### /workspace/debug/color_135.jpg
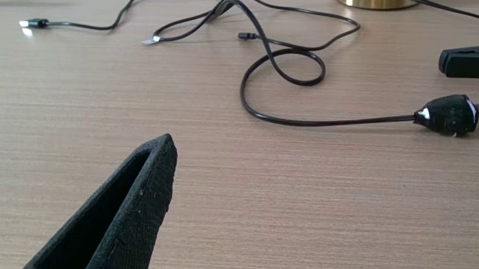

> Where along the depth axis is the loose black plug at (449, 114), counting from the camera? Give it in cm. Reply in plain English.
28.7 cm.
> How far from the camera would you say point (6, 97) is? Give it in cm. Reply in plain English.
It's roughly 40.4 cm from the lens.
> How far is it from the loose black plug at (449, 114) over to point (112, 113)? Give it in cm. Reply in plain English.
approx 25.3 cm
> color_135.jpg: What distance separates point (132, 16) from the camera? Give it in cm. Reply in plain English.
The depth is 53.4 cm.
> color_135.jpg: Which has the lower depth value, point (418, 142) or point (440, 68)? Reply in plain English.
Point (418, 142) sits closer.
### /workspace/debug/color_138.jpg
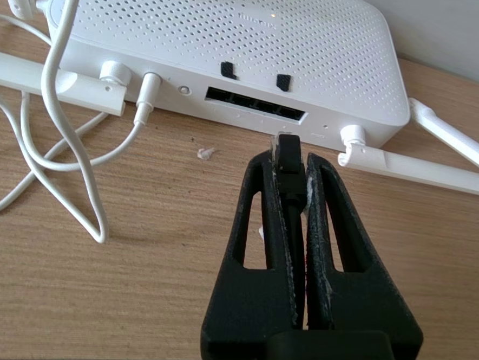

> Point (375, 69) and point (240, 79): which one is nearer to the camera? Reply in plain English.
Point (240, 79) is nearer.
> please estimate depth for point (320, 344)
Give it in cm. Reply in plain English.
Its depth is about 6.1 cm.
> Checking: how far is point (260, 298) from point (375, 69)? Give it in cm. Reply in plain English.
I'd say 18.7 cm.
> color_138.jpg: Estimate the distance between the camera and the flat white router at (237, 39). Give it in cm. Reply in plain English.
It's roughly 19.0 cm from the lens.
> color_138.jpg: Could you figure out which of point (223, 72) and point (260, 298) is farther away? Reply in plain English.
Farther: point (223, 72)
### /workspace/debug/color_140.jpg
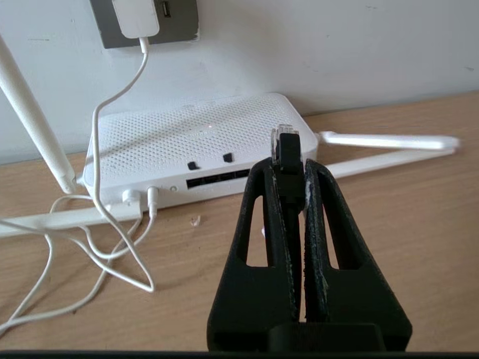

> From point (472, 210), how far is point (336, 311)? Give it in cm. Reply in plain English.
About 24.8 cm apart.
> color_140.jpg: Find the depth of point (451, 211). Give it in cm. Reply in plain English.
About 25.2 cm from the camera.
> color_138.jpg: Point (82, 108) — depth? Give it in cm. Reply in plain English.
Looks like 18.3 cm.
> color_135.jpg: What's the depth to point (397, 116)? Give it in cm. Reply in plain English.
About 30.5 cm.
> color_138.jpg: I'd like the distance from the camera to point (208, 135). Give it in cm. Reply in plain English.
Maybe 19.6 cm.
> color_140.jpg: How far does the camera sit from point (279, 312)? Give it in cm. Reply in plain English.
Roughly 7.1 cm.
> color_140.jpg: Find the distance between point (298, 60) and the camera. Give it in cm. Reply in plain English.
Looks like 34.5 cm.
